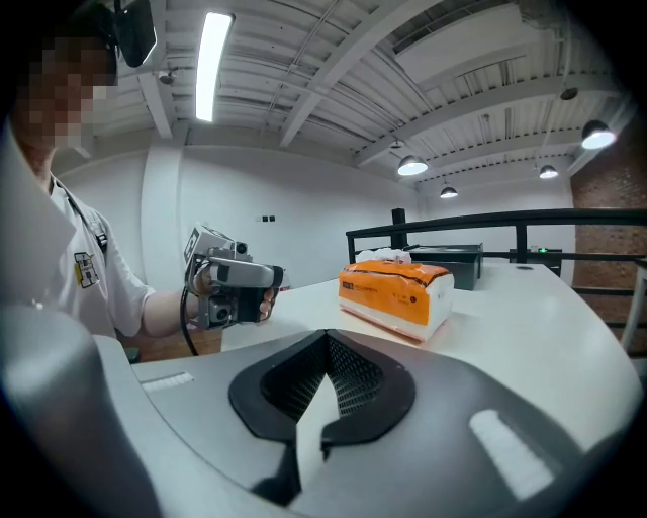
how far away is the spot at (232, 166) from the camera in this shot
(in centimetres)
213.8 centimetres

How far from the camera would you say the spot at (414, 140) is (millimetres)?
2664 millimetres

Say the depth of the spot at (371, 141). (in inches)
116.0 inches

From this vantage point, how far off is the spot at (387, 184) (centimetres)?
403.7 centimetres

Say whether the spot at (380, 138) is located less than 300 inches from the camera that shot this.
yes

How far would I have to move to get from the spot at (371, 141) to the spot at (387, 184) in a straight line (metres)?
1.440 metres

